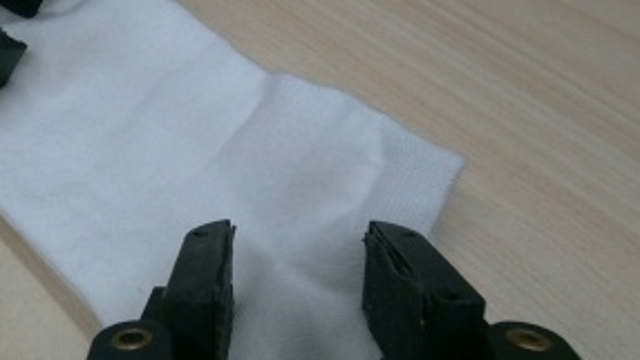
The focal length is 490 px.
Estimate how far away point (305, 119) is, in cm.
11.3
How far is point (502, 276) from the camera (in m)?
0.119
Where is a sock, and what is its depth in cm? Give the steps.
Location: (175, 153)
Edge pixels: (68, 283), (342, 92)
Size in pixels = √((342 - 68)² + (283 - 92)²) = 334 px
Real size ≈ 7.8 cm
Distance = focal length × real size / size in pixels = 490 × 7.8 / 334 = 11.4 cm
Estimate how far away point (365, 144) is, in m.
0.106
